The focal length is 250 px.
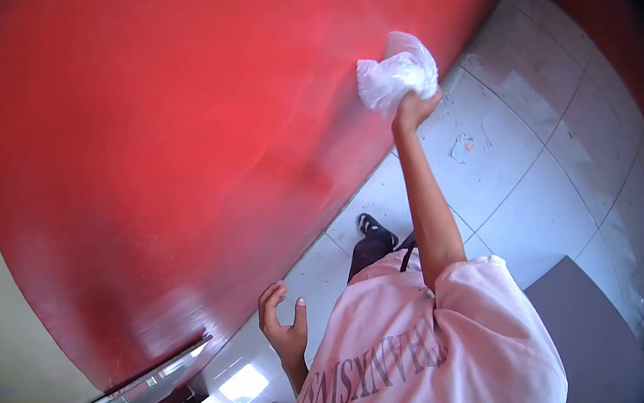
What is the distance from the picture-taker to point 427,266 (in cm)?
34.8

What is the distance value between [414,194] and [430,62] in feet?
0.811

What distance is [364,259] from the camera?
76.1 cm

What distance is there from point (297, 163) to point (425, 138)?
0.855 meters

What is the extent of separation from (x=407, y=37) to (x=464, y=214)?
970 mm

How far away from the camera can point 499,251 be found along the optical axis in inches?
41.73

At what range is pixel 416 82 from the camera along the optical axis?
376mm

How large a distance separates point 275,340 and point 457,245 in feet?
1.009

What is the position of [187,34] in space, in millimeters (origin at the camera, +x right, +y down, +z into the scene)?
(-199, -260, 283)

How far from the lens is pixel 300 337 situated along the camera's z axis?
13.53 inches

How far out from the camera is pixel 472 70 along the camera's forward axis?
37.09 inches

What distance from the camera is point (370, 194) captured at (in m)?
1.299

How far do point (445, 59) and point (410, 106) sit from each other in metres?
0.719

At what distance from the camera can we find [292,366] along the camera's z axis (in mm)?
345

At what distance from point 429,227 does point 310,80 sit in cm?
28.3

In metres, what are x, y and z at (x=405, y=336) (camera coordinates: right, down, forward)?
(0.097, 0.150, 0.244)

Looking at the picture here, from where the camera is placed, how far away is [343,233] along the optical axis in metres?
1.421

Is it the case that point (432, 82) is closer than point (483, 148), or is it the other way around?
point (432, 82)

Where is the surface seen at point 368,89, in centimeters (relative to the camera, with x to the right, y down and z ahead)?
(7.8, -18.2, 37.7)
